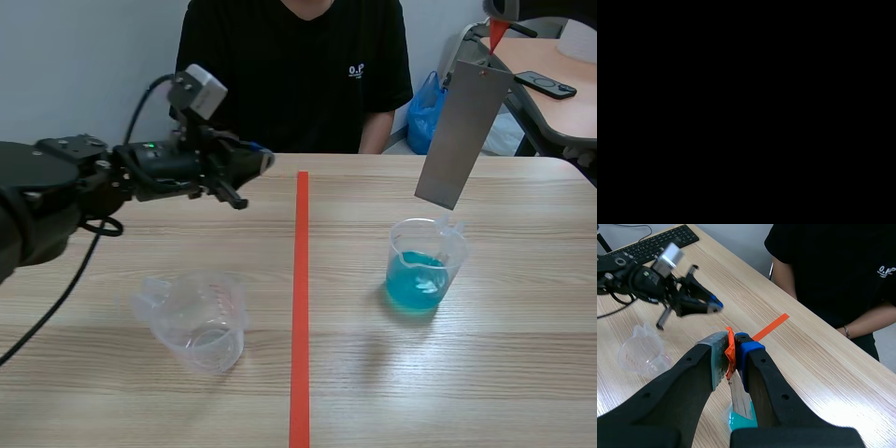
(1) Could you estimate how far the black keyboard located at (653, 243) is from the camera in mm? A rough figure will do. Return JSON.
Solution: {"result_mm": 707}
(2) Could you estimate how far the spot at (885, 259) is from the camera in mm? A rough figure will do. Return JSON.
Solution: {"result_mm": 458}
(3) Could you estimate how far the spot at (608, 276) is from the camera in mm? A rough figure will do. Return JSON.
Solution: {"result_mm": 304}
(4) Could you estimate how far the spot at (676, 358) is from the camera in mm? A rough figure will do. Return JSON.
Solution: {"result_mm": 471}
